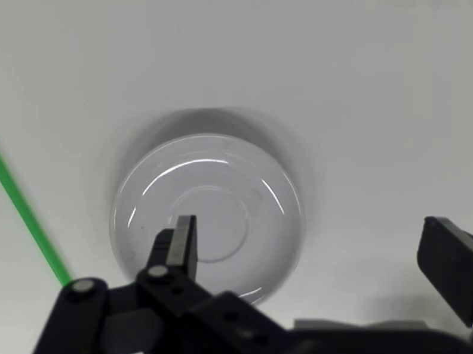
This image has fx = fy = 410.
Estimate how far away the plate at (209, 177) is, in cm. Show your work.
True size ≈ 14.6 cm
Opposite edges: (116, 195), (302, 231)
Size in pixels = √((302 − 116)² + (231 − 195)²) = 189 px
Distance from the camera = focal length × true size / size in pixels = 410 × 14.6 / 189 = 31.7 cm
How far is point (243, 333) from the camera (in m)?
0.085
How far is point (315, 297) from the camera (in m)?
0.334
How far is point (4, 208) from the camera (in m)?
0.314
